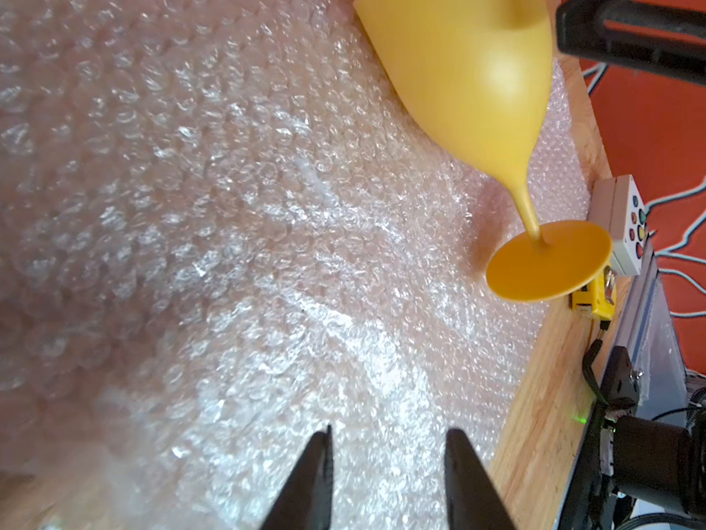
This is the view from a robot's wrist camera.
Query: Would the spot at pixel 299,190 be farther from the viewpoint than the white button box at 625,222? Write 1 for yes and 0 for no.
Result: 0
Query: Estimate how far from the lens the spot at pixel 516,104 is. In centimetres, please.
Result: 16.6cm from the camera.
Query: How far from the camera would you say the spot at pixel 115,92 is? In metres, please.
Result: The camera is 0.126m from the spot at pixel 115,92.
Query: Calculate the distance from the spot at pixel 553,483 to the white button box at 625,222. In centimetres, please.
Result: Around 22.8cm.
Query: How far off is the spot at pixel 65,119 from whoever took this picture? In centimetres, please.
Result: Looks like 11.9cm.
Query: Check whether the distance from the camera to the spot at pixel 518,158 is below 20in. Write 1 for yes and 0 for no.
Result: 1
